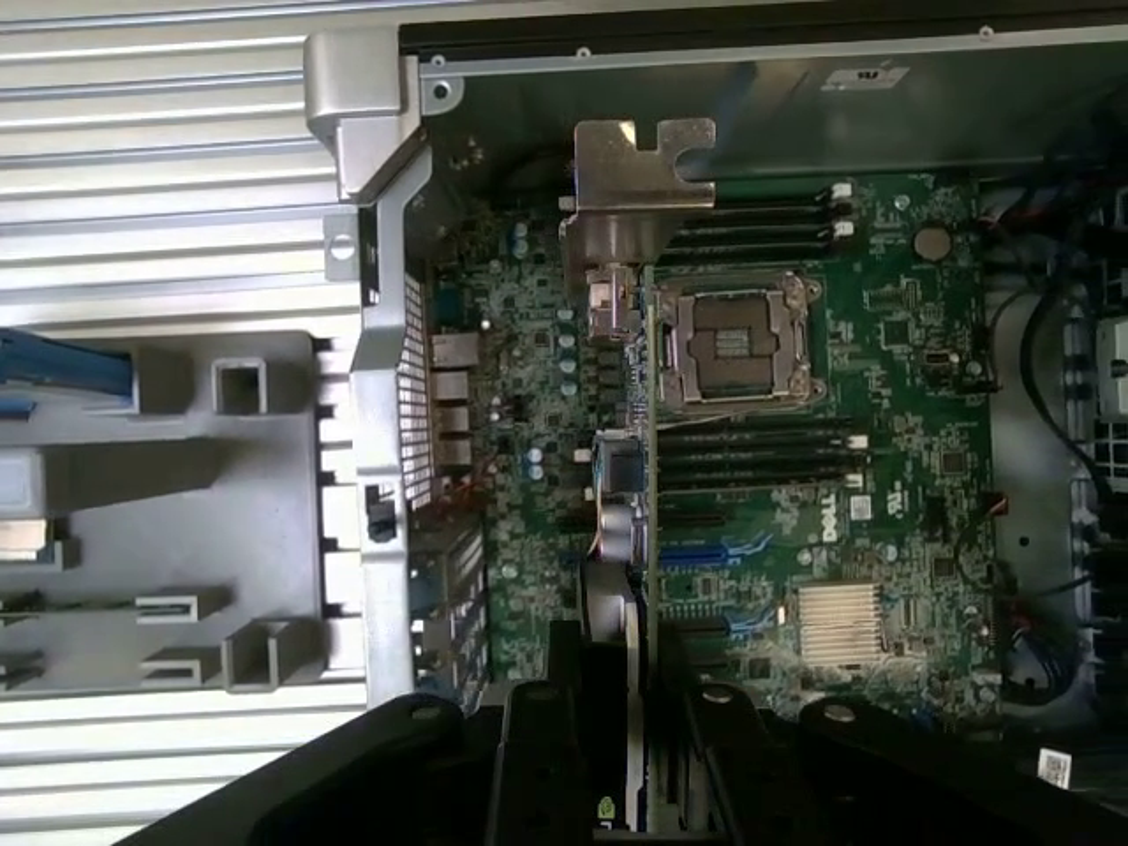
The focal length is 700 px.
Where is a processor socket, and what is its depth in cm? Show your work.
Pixel: (734, 330)
Opposite edges: (738, 276), (743, 408)
Span in pixels = √((743 − 738)² + (408 − 276)²) = 132 px
Physical span ≈ 7.3 cm
Distance = focal length × physical span ÷ span in pixels = 700 × 7.3 ÷ 132 = 38.7 cm
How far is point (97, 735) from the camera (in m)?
0.416
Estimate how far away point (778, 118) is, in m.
0.309
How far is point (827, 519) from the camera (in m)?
0.386
